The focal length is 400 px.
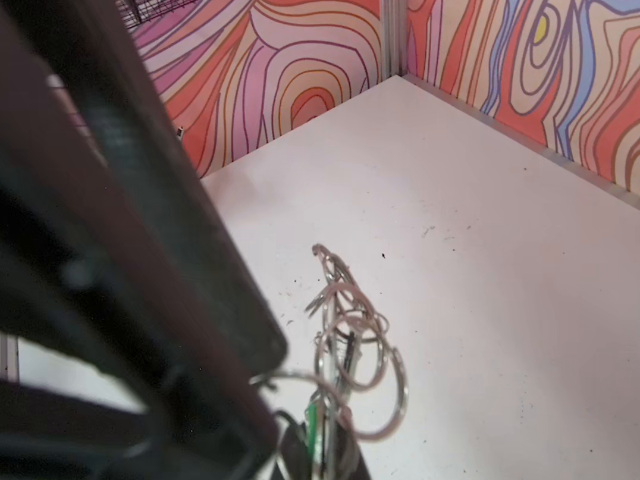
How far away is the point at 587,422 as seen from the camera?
357 millimetres

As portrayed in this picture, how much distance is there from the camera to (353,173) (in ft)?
1.968

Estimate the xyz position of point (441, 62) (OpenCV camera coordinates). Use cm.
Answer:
(21.6, -29.7, 70.5)

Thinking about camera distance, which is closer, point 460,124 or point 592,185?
point 592,185

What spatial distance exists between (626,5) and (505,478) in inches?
18.52

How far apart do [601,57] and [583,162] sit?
0.439 ft

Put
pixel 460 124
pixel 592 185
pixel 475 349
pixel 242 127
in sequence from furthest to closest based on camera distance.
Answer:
pixel 242 127 > pixel 460 124 > pixel 592 185 > pixel 475 349

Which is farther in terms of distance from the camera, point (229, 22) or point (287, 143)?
point (287, 143)

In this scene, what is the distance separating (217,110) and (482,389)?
53.7 centimetres

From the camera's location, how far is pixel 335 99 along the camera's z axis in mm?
773

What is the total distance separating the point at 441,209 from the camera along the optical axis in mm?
532

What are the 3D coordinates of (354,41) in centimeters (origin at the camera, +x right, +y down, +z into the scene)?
(6.2, -34.1, 72.2)

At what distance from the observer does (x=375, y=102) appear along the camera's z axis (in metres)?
0.712

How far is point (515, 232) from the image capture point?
19.33 inches

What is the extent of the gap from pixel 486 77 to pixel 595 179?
0.718ft

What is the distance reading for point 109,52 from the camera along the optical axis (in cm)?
6.3

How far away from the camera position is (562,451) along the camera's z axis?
1.138ft

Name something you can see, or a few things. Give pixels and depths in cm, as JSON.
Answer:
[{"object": "green key tag", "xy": [311, 431], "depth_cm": 8.8}]
